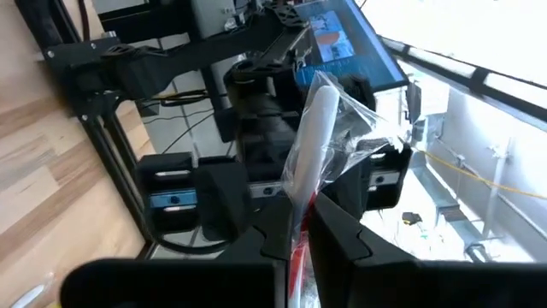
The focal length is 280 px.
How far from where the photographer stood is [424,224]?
3.904m

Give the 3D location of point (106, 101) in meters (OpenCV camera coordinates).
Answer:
(-0.308, -0.099, 0.508)

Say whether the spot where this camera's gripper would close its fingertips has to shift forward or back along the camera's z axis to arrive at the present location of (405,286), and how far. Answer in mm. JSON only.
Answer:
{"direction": "back", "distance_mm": 70}

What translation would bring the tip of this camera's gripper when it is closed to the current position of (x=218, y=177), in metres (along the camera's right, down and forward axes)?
(-0.044, -0.005, 0.059)

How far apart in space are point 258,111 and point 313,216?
16.5 centimetres

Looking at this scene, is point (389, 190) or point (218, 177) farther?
point (389, 190)

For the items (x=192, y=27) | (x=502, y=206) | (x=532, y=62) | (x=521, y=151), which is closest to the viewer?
(x=192, y=27)

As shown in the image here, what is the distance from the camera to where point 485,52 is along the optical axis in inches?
94.42

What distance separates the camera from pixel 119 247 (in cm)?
55.1

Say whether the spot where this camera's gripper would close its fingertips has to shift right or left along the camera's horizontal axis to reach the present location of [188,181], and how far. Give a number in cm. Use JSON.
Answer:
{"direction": "left", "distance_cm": 6.5}

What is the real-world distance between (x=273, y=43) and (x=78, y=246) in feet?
1.527

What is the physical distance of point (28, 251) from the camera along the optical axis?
0.380 metres

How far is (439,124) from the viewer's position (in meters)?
3.911

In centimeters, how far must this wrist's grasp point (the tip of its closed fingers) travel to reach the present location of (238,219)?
7.3

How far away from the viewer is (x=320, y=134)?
93 mm

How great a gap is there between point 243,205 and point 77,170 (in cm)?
44.3

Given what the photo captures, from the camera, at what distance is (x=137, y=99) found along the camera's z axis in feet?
1.572

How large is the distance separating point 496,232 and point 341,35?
3.592m

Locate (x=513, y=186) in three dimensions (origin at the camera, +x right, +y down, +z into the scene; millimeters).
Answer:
(2487, 319, 2858)

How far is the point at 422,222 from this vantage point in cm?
392.7

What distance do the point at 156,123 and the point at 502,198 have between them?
368.8cm

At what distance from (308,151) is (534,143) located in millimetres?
3359

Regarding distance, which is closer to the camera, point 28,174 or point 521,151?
point 28,174

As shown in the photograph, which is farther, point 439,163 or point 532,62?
point 439,163

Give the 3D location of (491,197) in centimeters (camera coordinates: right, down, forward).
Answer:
(255.9, 49.3, 324.1)

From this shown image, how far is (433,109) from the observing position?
3.752 metres

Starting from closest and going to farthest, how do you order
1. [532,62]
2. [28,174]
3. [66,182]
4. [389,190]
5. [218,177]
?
[218,177] < [389,190] < [28,174] < [66,182] < [532,62]
